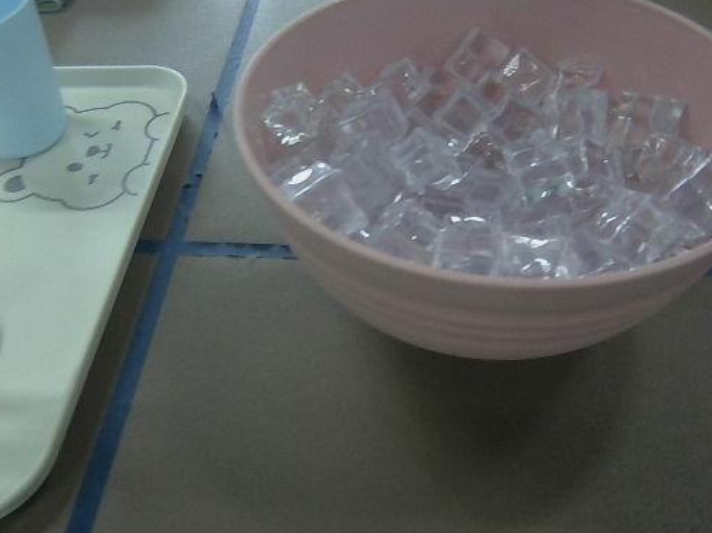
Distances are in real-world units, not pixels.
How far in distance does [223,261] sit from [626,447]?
200 millimetres

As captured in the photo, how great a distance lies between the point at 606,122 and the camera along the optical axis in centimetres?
30.0

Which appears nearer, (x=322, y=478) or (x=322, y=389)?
(x=322, y=478)

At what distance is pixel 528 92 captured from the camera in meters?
0.324

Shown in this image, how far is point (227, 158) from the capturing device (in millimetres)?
388

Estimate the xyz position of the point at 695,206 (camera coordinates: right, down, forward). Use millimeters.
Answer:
(126, -22, 252)

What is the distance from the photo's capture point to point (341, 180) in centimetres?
26.0

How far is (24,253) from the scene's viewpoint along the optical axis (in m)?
0.336

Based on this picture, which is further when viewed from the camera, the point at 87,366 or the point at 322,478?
the point at 87,366

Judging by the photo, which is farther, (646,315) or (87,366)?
(87,366)

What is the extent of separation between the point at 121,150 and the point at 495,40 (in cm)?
22.1

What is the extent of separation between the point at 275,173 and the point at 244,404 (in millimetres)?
97

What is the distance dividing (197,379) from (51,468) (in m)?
0.067

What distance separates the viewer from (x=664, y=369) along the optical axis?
28.3 cm

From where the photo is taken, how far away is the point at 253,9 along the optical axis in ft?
1.677

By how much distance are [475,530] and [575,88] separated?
8.10 inches

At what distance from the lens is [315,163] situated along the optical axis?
274mm

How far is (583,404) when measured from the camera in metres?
0.272

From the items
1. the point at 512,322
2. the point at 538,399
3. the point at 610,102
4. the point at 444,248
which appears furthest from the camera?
the point at 610,102

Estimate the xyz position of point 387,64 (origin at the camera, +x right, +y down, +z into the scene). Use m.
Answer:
(0.015, -0.097, 0.324)

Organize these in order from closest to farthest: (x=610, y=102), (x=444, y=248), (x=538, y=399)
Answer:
(x=444, y=248) < (x=538, y=399) < (x=610, y=102)

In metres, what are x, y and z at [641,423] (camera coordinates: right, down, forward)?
(0.114, 0.062, 0.266)

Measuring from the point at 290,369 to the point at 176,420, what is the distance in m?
0.052
